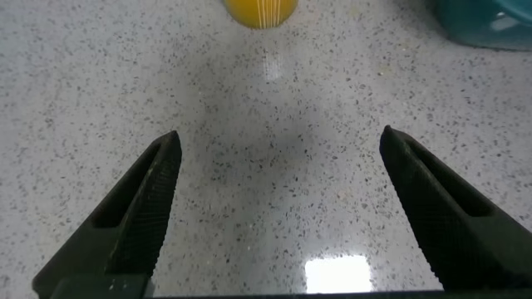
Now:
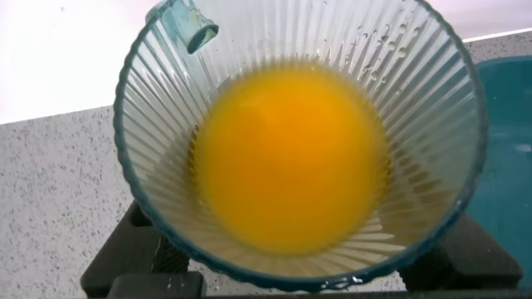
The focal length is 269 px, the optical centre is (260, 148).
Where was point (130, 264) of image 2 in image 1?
on the gripper
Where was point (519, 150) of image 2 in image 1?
out of view
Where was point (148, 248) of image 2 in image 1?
on the gripper
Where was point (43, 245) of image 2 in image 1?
[21, 18]
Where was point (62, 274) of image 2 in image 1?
[46, 44]
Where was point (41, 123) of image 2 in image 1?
out of view
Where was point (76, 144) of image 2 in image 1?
out of view
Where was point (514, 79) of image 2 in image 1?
out of view
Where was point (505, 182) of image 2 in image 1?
out of view
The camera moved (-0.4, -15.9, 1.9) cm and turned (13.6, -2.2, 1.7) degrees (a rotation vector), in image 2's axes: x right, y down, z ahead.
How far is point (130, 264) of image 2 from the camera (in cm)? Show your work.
In image 1: it moves with the camera, so can't triangulate
Estimated depth ≈ 6.8 cm
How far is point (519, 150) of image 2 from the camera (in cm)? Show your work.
In image 1: out of view, so can't triangulate
Estimated depth ≈ 26.5 cm
